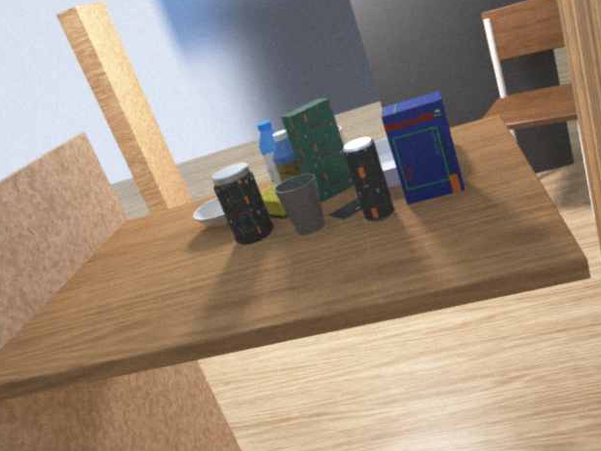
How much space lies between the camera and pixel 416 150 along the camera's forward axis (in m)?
0.985

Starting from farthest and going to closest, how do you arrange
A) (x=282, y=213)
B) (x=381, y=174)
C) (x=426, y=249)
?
(x=282, y=213) > (x=381, y=174) > (x=426, y=249)

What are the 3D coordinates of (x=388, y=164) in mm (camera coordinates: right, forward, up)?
(182, 1246, 127)

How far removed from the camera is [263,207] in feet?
3.623

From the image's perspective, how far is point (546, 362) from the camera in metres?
1.793

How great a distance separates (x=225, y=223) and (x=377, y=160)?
392mm

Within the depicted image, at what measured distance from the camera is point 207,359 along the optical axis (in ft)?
8.105

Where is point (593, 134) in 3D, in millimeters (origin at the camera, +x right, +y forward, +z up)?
(582, 1192, 180)

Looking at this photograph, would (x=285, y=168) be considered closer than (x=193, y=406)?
Yes

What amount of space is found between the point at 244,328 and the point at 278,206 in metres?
0.378

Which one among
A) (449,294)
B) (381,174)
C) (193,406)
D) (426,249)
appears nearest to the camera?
(449,294)

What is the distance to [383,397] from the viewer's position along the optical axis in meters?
1.898

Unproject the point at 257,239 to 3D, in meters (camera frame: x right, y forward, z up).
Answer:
(-0.079, 1.101, -0.025)

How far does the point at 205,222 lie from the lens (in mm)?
1228

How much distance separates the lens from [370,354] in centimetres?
212.9

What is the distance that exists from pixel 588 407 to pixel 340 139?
1033 millimetres

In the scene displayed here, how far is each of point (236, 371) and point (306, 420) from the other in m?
0.480

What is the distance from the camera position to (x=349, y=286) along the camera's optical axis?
2.750 feet

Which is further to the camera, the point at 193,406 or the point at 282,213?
the point at 193,406

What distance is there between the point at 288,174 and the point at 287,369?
1.188 meters

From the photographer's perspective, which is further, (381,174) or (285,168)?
(285,168)

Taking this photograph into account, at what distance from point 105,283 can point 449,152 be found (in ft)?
2.292

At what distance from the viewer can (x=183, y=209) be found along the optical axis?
146.5 centimetres
